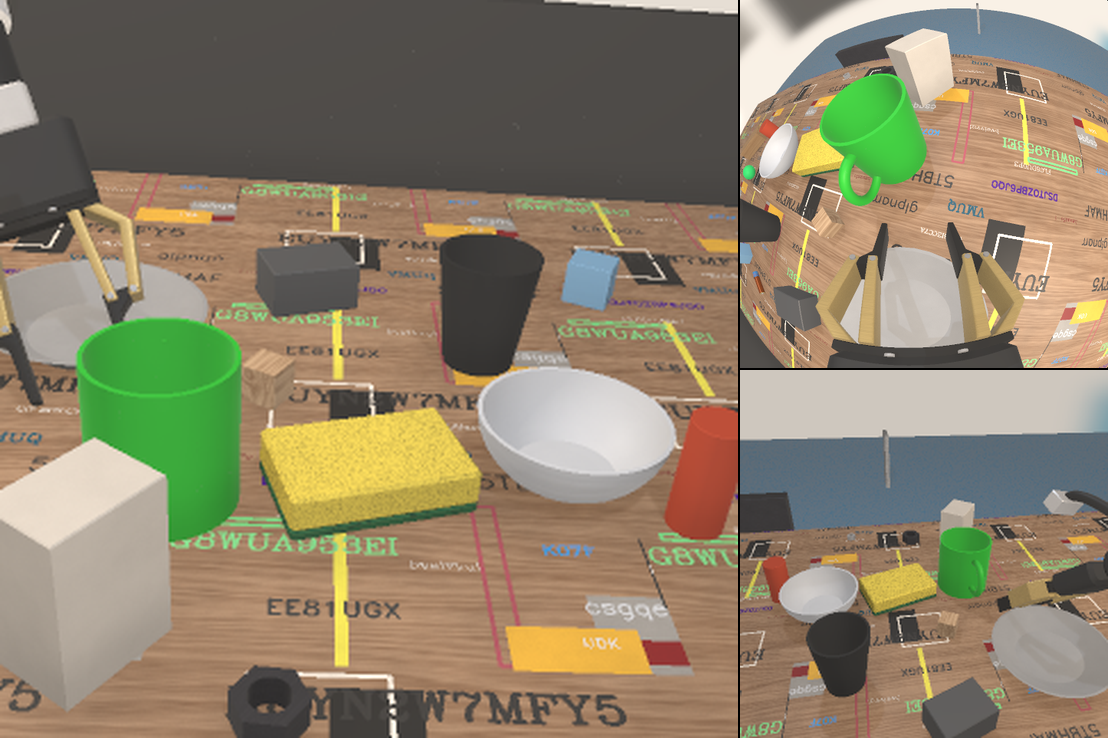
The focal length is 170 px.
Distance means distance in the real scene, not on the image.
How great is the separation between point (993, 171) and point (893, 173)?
11.0 cm

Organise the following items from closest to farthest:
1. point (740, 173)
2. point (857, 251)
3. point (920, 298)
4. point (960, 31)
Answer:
point (920, 298) < point (857, 251) < point (740, 173) < point (960, 31)

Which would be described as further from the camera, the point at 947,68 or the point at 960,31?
the point at 960,31

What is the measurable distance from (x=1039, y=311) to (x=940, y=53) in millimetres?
324

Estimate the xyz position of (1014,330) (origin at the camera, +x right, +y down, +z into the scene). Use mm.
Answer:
(103, 159, 115)

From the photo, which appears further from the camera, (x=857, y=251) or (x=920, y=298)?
(x=857, y=251)

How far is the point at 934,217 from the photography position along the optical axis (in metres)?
0.175

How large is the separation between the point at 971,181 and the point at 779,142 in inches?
14.99

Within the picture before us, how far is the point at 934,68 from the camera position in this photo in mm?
181

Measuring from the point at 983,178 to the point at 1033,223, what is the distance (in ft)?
0.247

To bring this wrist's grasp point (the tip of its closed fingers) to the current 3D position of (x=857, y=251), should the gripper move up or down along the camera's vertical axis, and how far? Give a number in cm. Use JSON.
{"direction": "down", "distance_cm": 3.5}

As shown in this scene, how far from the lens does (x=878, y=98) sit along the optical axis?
0.167 m

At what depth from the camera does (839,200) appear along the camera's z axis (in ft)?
0.667

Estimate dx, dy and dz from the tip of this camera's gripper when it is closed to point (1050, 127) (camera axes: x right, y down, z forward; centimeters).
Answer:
(18.4, -12.3, 2.3)

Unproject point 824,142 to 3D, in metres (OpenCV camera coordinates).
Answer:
(-0.144, -0.061, 0.208)

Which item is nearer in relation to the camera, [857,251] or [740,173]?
[857,251]

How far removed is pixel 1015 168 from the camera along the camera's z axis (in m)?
0.174

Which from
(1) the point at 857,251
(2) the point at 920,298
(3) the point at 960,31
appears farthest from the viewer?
(3) the point at 960,31

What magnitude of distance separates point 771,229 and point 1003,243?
33.6 cm

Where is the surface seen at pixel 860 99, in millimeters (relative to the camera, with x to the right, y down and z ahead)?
(-69, -94, 159)

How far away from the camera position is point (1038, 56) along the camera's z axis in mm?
1347

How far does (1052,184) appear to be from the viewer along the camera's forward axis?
158 mm

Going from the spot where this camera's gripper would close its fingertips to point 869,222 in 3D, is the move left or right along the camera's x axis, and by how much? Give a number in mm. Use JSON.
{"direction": "left", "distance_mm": 57}

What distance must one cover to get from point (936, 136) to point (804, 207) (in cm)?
22.5

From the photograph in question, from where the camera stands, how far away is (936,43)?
0.492 feet

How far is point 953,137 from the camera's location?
0.658 ft

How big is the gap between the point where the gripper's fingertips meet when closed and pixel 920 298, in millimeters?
72
